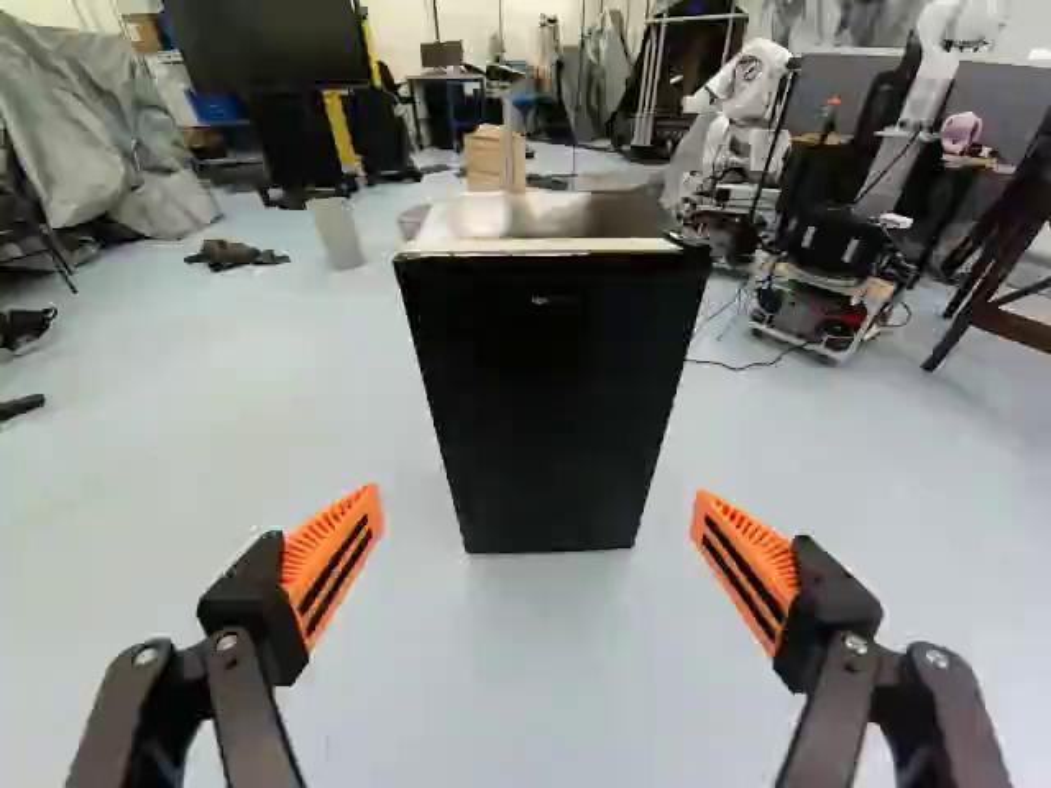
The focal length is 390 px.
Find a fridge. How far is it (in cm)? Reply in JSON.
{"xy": [554, 386], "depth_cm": 70.5}
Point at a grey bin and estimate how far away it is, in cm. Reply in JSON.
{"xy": [337, 235], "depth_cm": 248.5}
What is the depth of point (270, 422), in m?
1.466
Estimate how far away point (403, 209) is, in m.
3.829
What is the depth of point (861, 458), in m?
1.322
